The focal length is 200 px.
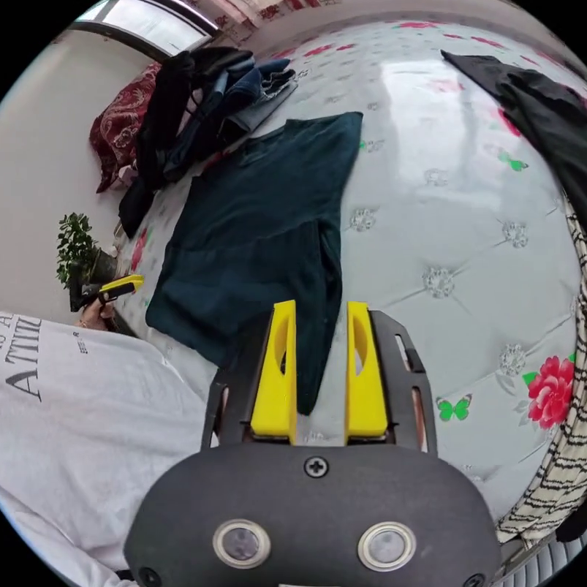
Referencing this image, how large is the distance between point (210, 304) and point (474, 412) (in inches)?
16.13

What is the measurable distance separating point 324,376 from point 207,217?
41.9 centimetres

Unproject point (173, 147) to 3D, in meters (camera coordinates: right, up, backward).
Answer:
(-0.408, 0.494, -0.528)

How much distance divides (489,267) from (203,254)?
473 millimetres

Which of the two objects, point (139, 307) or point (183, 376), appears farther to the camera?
point (139, 307)

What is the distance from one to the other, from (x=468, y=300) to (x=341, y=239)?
0.17m

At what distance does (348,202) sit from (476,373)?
0.27m

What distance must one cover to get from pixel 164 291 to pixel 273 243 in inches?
14.14

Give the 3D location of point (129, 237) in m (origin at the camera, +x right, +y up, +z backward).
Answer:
(-0.936, 0.333, -0.936)

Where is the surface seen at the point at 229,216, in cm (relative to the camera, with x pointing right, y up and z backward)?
(-12.9, 15.6, -38.9)

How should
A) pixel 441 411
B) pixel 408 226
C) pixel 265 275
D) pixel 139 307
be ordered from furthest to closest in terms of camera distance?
pixel 139 307
pixel 265 275
pixel 408 226
pixel 441 411

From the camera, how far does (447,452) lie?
134 millimetres

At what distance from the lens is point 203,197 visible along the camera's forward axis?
0.49 meters

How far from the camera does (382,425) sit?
5.4cm

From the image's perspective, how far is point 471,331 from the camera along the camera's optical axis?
0.16 metres

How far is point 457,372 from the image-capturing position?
0.16m

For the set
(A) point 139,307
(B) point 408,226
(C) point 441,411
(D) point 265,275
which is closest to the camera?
(C) point 441,411

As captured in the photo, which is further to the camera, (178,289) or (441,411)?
(178,289)

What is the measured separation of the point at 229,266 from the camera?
1.136 ft

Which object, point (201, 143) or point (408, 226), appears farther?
point (201, 143)

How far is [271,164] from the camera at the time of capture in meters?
0.37

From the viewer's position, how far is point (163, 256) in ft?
1.92

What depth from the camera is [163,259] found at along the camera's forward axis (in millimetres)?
577
